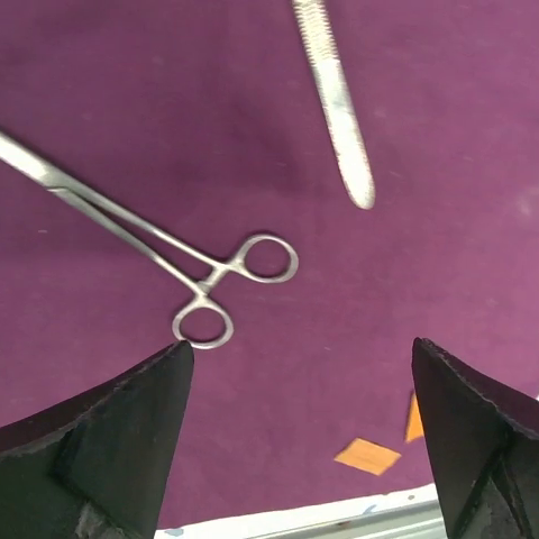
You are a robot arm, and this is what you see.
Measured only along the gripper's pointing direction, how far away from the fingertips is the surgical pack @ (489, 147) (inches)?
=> 4 in.
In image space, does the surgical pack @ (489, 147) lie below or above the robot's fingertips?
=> Above.
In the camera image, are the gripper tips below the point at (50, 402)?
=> No.
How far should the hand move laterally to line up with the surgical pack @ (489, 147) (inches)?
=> 3 in to the right.
